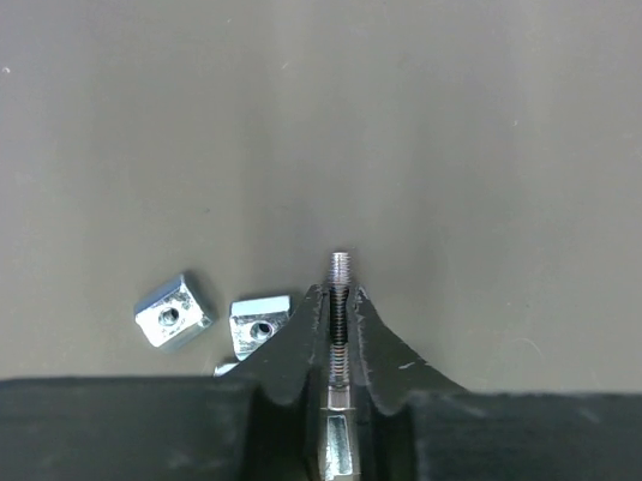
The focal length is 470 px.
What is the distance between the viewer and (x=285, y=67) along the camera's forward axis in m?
0.15

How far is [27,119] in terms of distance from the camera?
155 millimetres

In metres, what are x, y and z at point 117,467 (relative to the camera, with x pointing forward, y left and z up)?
(0.031, 0.013, -0.015)

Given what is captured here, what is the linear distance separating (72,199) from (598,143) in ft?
0.56

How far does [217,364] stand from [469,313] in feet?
0.27

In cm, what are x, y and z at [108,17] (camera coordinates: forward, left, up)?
(15.3, 6.9, 7.3)

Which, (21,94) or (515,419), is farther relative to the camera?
(21,94)

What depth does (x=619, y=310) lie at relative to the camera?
148 millimetres

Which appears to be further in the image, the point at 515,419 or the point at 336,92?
the point at 336,92

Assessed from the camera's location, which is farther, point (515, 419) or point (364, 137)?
point (364, 137)

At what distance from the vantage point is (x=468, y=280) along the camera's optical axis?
15.0cm

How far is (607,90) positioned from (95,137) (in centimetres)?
16.6

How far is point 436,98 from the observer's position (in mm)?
148

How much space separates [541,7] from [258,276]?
125 millimetres

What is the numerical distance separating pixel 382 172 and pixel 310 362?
0.264 feet

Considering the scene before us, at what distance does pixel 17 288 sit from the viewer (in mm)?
157

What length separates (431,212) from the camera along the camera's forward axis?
0.15 m

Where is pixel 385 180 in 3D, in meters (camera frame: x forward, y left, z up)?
(0.150, -0.021, 0.019)

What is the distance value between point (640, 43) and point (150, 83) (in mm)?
158

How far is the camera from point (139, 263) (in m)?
0.15

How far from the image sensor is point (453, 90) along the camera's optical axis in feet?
0.48
